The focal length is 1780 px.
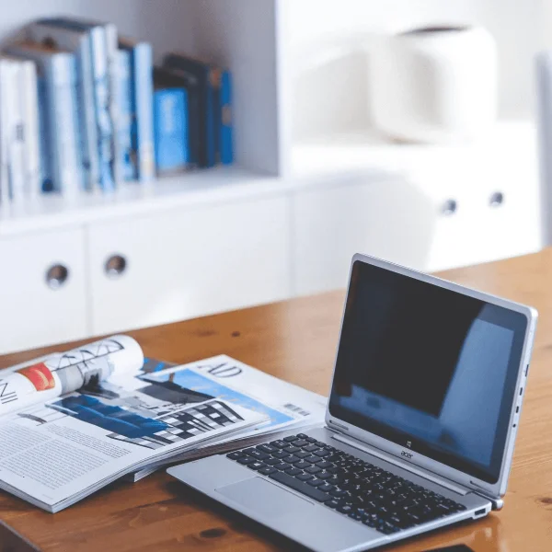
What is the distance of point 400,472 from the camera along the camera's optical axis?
68.7 inches

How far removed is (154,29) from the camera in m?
4.57

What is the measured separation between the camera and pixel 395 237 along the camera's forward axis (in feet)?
14.7

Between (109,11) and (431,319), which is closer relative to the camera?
(431,319)

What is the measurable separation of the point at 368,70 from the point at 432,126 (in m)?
0.45

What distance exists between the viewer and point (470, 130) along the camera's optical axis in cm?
461

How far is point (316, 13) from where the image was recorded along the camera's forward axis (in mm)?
4834

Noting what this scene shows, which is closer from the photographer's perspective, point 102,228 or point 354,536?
point 354,536

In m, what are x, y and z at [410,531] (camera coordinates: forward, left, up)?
(1.58, -0.12, -0.23)

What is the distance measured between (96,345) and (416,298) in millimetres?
530

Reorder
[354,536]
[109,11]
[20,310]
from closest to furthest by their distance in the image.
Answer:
[354,536], [20,310], [109,11]

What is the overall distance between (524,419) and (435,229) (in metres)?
2.61

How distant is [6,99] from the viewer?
3866 mm

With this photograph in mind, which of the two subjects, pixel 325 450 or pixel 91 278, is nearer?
pixel 325 450

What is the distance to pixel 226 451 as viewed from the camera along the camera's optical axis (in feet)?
6.15

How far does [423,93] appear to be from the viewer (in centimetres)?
453

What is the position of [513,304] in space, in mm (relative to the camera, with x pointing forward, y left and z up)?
(1618, -216, -26)

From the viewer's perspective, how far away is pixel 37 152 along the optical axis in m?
3.99

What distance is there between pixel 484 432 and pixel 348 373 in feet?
0.85

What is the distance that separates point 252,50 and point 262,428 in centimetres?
239

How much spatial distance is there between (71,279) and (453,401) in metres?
2.21

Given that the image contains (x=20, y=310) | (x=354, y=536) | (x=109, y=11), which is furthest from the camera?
(x=109, y=11)

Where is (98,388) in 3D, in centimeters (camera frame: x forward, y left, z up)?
(209, 21, -13)
